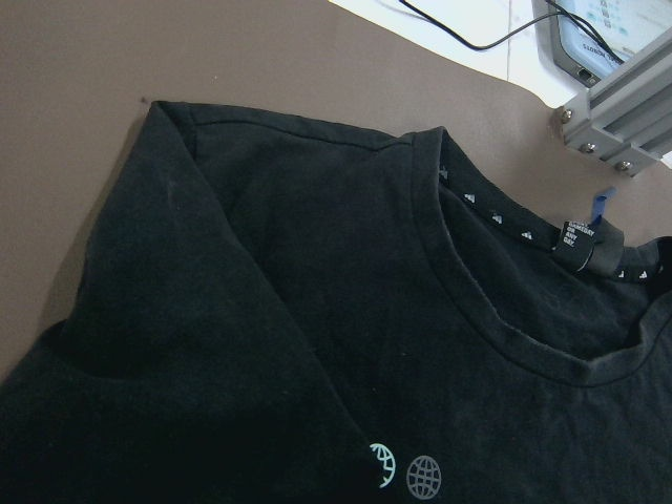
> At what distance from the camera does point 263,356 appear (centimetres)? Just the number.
19.1
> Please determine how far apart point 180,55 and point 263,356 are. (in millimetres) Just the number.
159
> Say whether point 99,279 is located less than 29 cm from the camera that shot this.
Yes
